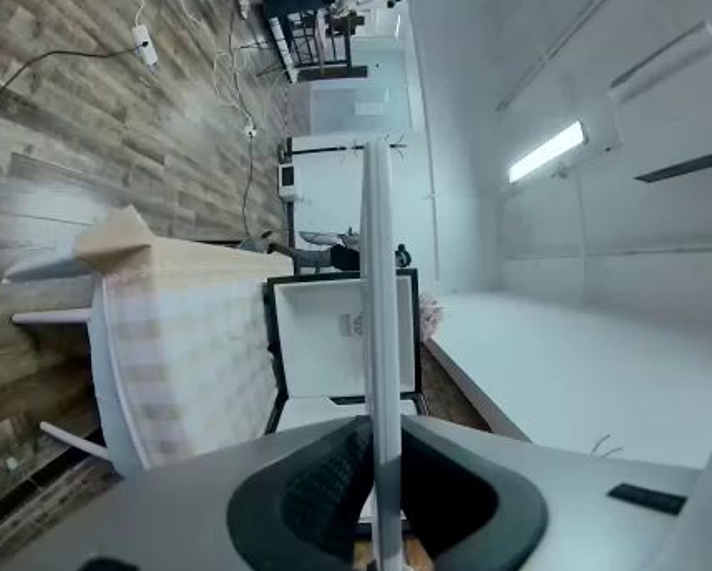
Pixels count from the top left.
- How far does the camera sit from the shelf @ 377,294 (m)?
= 0.08
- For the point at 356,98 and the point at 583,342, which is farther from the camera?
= point at 356,98
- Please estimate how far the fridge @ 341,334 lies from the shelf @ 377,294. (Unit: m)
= 0.76
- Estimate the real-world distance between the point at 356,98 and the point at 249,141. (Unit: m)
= 2.22
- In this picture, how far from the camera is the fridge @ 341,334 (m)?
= 0.82
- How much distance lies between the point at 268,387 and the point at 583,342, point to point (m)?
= 1.38
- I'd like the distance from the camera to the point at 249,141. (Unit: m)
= 2.32
